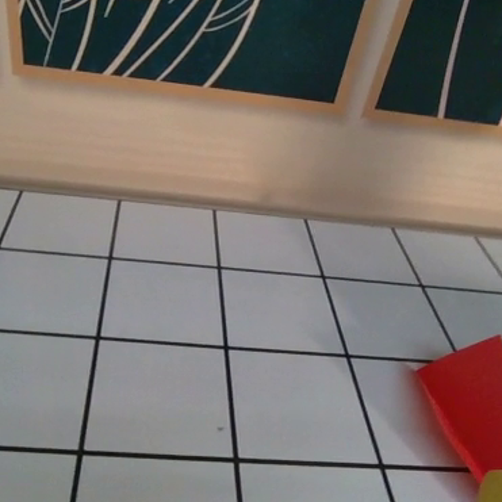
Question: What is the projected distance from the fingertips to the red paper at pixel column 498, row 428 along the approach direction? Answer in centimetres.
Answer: 22.0

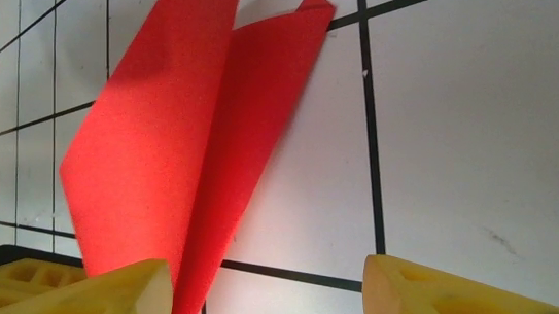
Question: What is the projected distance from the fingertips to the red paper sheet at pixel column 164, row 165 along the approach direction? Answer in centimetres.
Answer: 6.7

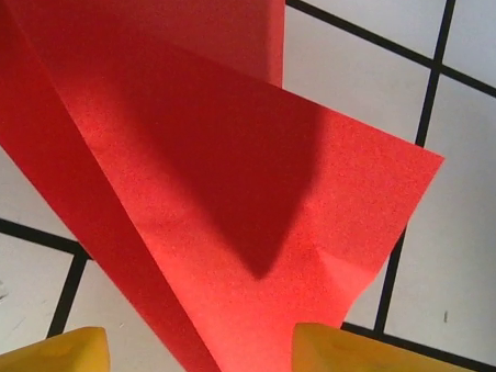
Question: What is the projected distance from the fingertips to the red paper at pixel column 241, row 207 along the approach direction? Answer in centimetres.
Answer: 4.8

